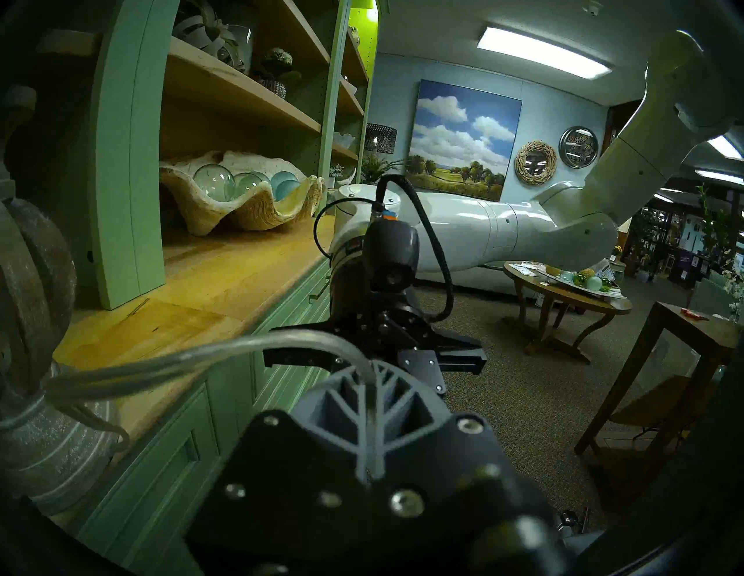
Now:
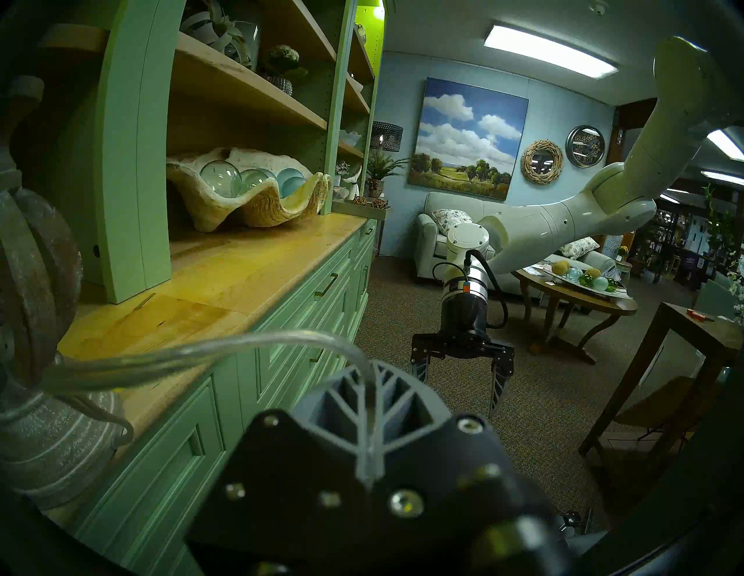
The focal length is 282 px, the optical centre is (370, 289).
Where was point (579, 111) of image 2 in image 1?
[573, 112]
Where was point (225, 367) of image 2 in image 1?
[219, 372]
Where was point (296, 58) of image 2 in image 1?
[289, 61]
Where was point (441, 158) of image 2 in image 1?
[435, 160]
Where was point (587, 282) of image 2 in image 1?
[581, 282]
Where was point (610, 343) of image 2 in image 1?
[604, 342]
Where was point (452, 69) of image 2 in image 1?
[446, 71]
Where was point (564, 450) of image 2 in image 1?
[560, 449]
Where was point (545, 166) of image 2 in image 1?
[539, 167]
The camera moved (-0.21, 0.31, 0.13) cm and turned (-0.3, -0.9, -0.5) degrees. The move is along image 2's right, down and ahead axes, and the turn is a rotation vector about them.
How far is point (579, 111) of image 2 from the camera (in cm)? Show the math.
Match in image 1: (573, 112)
Lens distortion: too large to triangulate
Depth: about 272.6 cm
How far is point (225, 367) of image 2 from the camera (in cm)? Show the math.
Match in image 1: (219, 372)
Lens distortion: too large to triangulate
Depth: about 33.4 cm
